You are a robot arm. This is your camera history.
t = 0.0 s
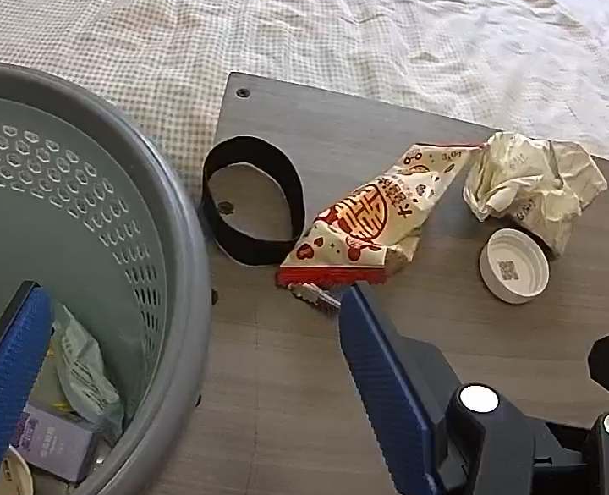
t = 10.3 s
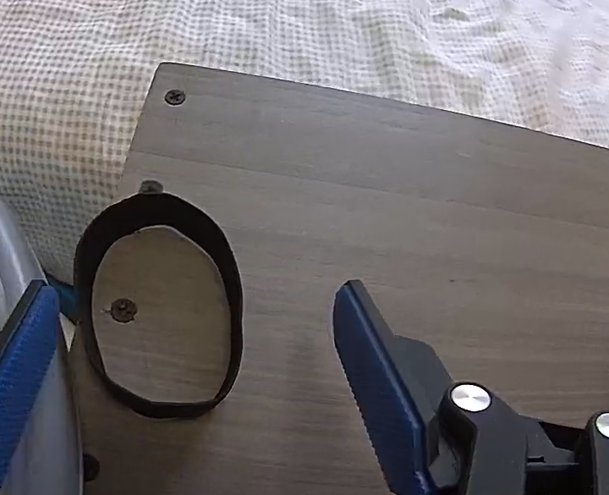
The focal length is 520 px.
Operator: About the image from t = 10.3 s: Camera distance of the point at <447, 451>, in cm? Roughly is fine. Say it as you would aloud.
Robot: Eight centimetres
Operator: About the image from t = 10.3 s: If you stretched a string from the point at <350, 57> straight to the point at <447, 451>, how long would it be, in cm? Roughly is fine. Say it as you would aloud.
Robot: Thirty-three centimetres
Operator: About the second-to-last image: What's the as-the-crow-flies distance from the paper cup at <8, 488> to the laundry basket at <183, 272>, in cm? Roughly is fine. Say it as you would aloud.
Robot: Twenty-two centimetres
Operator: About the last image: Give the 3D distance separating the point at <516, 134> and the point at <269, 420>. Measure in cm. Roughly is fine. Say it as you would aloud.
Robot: Sixteen centimetres
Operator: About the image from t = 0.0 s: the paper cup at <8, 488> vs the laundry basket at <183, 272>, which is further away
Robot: The paper cup
